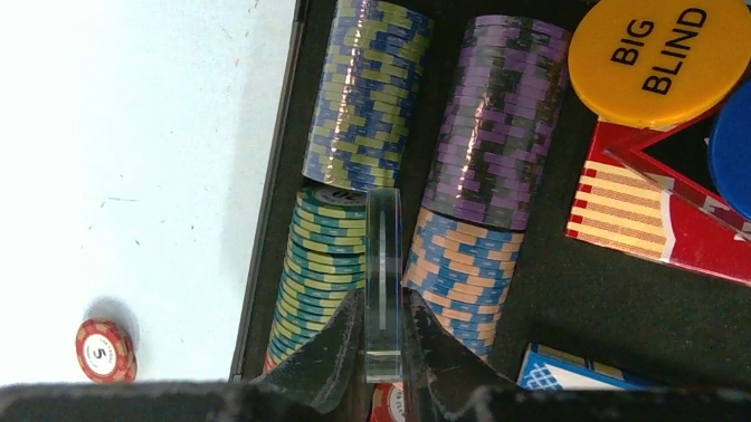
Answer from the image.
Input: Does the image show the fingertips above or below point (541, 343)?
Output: above
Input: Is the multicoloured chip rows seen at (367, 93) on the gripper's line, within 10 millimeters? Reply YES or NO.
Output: NO
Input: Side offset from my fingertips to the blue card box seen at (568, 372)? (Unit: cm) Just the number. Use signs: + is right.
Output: 6.3
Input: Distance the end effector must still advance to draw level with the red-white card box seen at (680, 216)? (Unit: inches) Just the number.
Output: 0.8
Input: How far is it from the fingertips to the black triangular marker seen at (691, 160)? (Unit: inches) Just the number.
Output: 4.0
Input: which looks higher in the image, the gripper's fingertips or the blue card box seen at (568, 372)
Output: the gripper's fingertips
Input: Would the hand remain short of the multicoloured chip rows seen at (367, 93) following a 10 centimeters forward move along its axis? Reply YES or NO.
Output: NO
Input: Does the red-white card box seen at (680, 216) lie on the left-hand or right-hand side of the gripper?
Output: right
